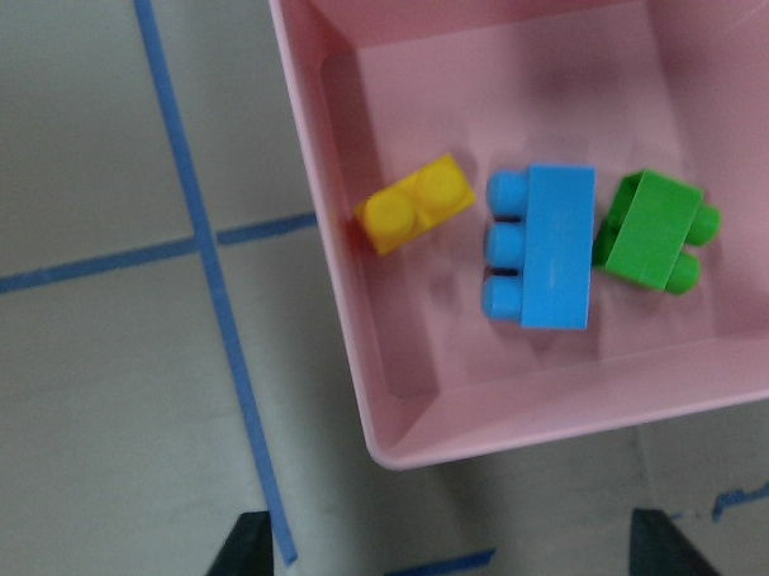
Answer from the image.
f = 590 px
Euclidean distance to the box at pixel (544, 405) from fingertips - 161 mm
